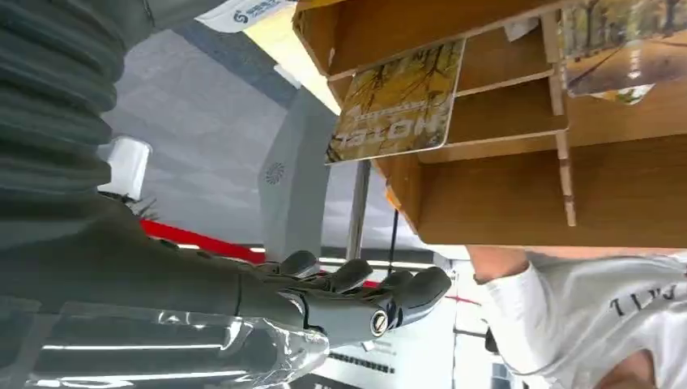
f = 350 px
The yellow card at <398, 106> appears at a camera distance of 13.6 centimetres.
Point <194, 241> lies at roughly 101.7 centimetres from the camera.
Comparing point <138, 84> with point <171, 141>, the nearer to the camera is point <138, 84>.
